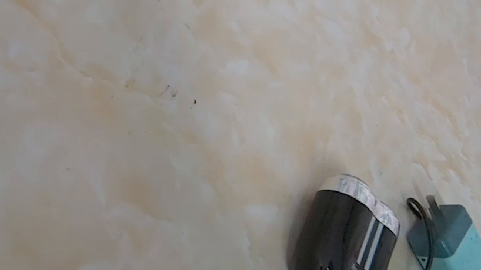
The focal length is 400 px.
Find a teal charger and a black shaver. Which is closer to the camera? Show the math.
Teal charger: pixel (460, 253), depth ≈ 26.7 cm
Black shaver: pixel (350, 228), depth ≈ 21.8 cm
Compare the depths: 21.8 < 26.7
Closer to the camera: black shaver
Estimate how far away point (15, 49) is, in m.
0.179
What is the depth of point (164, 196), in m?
0.202
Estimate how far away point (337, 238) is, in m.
0.216
